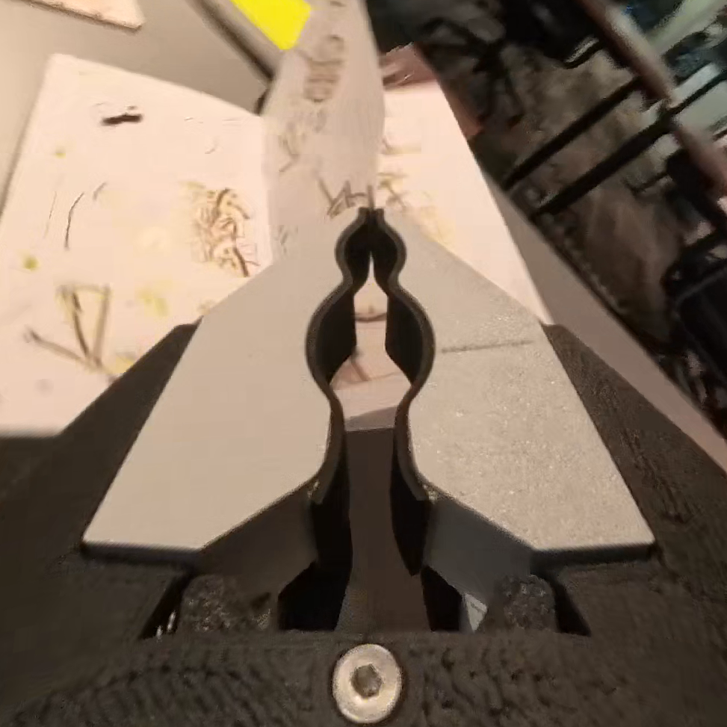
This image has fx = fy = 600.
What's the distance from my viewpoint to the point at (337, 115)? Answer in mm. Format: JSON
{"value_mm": 139}
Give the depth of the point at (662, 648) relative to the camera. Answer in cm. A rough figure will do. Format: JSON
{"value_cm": 6}
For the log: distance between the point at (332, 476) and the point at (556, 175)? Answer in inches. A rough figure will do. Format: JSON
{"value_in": 123}
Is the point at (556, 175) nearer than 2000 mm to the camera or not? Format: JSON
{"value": false}
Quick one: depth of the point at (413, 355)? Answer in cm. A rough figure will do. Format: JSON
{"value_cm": 10}
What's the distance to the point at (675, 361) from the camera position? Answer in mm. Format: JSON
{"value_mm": 2102}
